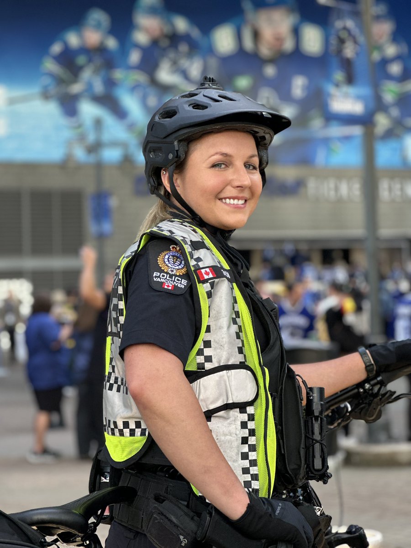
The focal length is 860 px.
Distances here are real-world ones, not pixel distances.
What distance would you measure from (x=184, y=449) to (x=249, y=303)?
0.46 meters

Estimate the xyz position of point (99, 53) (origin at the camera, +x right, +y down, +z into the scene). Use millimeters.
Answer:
(-4969, -10357, 40438)

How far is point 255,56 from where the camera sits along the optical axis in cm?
4203

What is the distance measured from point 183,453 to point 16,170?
37.9 m

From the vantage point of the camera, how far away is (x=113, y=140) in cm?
3941

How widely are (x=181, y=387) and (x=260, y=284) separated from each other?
1605 cm

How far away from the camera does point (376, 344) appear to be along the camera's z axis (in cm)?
301

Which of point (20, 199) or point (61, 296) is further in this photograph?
point (20, 199)

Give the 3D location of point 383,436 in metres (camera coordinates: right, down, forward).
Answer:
(1.91, 1.74, 9.22)

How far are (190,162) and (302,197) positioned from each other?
40.0m

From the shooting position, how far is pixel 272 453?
2.26 metres

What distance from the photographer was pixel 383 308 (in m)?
15.0

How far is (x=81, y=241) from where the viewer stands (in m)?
40.3

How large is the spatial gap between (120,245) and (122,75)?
8.11 meters

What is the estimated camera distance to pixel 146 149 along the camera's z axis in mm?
2537

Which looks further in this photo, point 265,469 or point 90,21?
point 90,21

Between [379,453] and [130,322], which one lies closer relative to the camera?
[130,322]

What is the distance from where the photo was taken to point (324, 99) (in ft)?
31.9

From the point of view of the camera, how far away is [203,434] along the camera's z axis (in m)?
2.07

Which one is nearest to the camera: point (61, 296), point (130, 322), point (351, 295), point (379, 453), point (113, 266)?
point (130, 322)

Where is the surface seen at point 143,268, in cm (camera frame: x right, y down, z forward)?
(-16, -1, 223)

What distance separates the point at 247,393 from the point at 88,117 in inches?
1516

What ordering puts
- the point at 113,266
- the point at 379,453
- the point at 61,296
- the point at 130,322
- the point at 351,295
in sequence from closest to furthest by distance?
1. the point at 130,322
2. the point at 379,453
3. the point at 351,295
4. the point at 61,296
5. the point at 113,266
